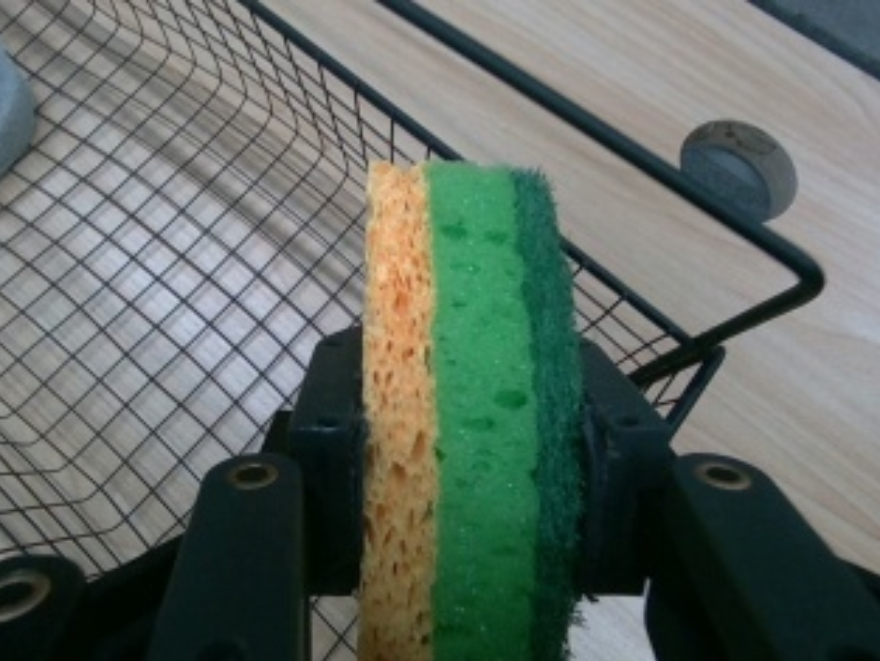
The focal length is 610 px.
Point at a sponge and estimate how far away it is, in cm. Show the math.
Position in the image: (470, 395)
Endpoints: (365, 417), (576, 419)
Size in pixels = √((576 − 365)² + (419 − 417)²) = 211 px
True size ≈ 2.8 cm
Depth = focal length × true size ÷ size in pixels = 610 × 2.8 ÷ 211 = 8.1 cm
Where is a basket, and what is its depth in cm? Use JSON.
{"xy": [66, 333], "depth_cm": 21.3}
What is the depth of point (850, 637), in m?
0.05
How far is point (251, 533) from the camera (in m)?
0.06
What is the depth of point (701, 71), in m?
0.27
